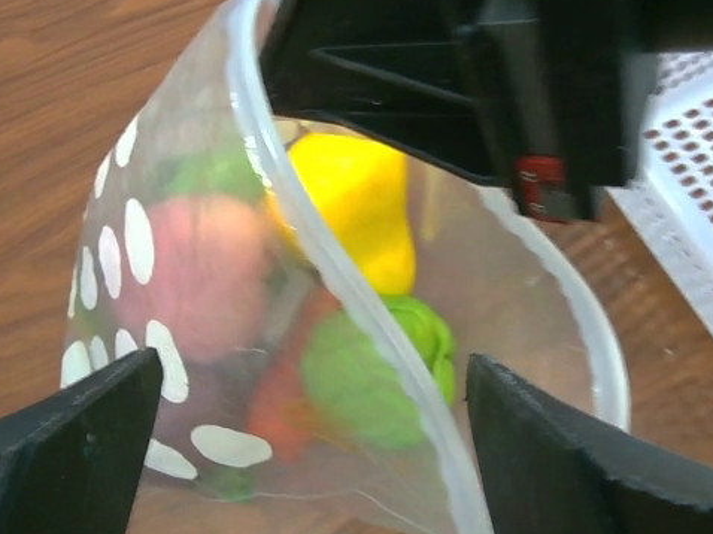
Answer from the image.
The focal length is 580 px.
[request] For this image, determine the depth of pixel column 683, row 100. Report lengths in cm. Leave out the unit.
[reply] 38.4
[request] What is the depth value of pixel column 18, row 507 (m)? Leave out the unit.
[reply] 0.082
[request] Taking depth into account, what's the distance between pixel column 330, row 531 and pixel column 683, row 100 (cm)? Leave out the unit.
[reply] 35.1
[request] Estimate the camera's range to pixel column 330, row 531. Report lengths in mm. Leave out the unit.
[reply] 323
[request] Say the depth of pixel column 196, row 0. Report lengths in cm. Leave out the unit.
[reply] 42.8
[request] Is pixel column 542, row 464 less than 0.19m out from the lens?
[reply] yes
